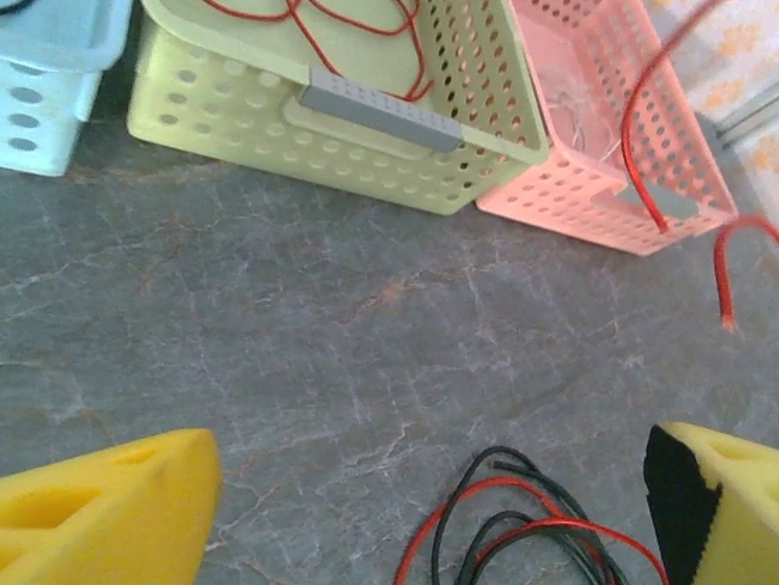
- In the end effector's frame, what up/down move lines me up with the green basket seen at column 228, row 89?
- Up: 3.2cm.
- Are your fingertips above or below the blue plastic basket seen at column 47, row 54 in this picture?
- Below.
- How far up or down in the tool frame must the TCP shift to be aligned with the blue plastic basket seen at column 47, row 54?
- Up: 5.3cm.
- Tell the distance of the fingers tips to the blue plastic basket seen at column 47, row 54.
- 16.5cm.
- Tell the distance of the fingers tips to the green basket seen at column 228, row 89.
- 18.8cm.
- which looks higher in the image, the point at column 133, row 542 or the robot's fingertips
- The robot's fingertips.
